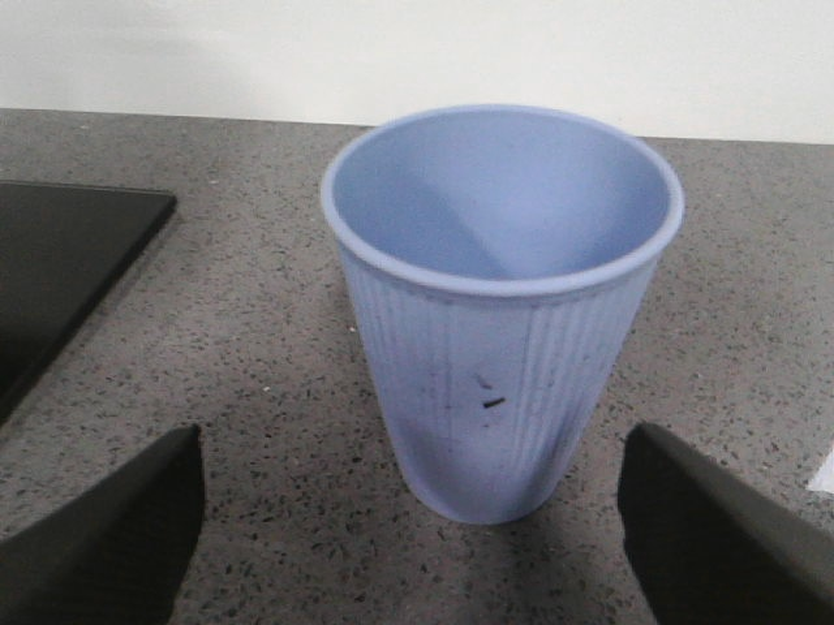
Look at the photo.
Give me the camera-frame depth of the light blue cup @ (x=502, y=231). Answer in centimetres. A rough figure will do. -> About 19 centimetres
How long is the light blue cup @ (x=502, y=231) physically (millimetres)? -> About 104 millimetres
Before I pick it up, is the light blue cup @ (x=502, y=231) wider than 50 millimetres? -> Yes
